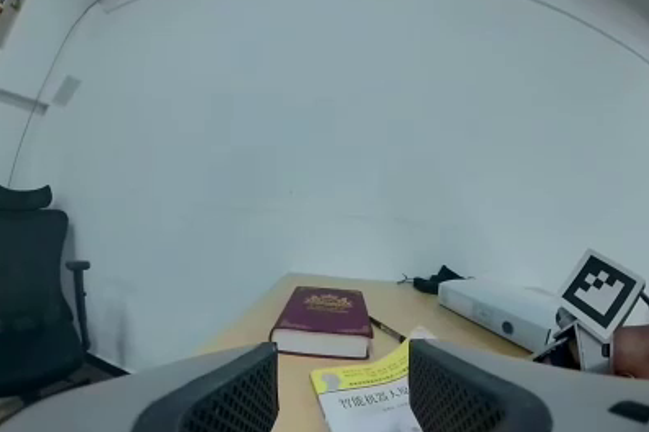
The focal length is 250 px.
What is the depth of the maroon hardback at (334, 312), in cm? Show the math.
Physical span ≈ 15.0 cm
Opposite edges: (283, 311), (367, 313)
Span in pixels = sqrt((367 - 283)^2 + (313 - 311)^2) = 84 px
Distance from the camera = focal length * physical span / span in pixels = 250 * 15.0 / 84 = 44.6 cm
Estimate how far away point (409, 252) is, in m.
0.849
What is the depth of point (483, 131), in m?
0.819
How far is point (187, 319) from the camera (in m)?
0.899
